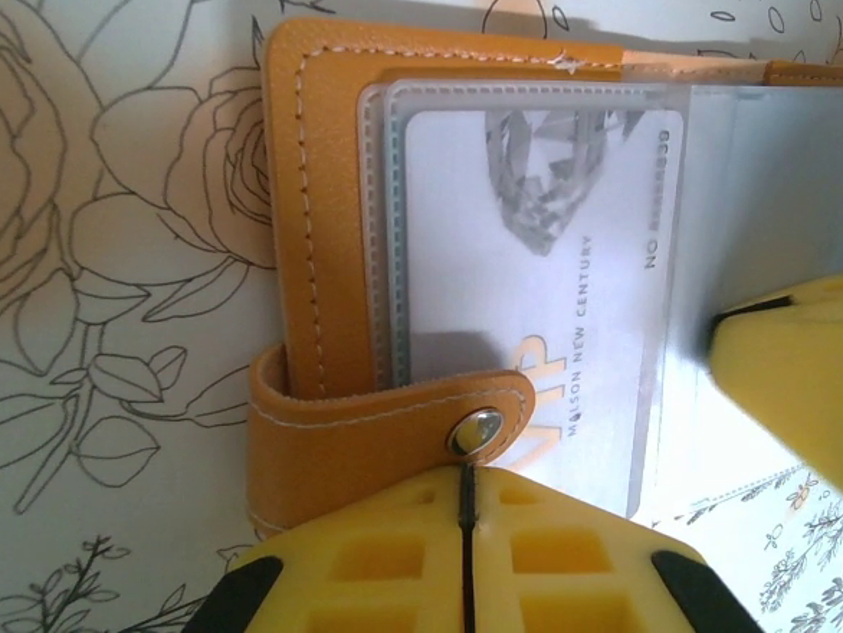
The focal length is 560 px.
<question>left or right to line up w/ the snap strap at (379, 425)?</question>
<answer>left</answer>
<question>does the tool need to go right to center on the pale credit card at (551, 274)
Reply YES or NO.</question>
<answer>YES</answer>
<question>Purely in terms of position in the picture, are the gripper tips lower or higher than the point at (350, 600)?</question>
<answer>higher</answer>
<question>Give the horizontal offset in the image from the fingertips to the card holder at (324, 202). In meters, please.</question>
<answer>left: 0.019</answer>
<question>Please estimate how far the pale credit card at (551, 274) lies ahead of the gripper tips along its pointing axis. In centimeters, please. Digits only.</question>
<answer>1.5</answer>
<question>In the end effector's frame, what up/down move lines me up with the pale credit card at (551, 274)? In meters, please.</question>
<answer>up: 0.034</answer>
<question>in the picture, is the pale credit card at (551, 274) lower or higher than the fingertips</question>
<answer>higher</answer>
